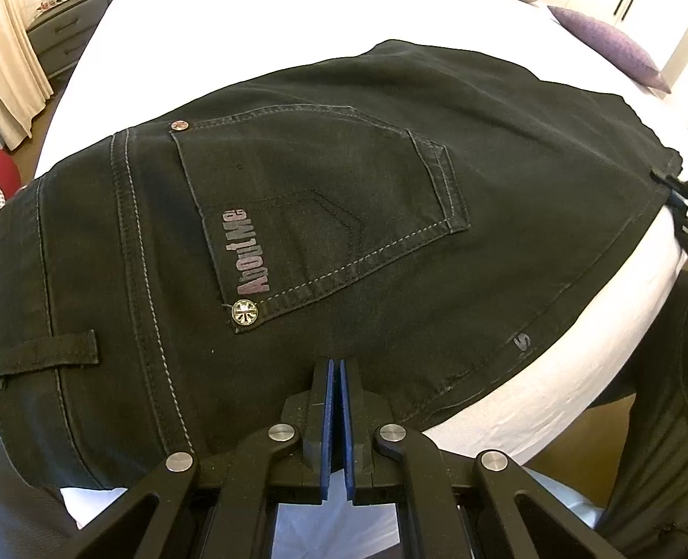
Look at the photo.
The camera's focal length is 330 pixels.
Question: how far the white bed at (238,24) from the surface at (116,184)
Answer: About 11.3 in apart.

Question: Of the two, the surface at (426,486) and the surface at (326,161), which one is farther back?
Answer: The surface at (326,161) is further.

Question: If I drew a straight line from the surface at (363,422) to the surface at (79,324), how long would it be?
Answer: Best guess: 5.3 in.

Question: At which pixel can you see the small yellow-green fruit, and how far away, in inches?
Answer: There isn't a small yellow-green fruit in this view.

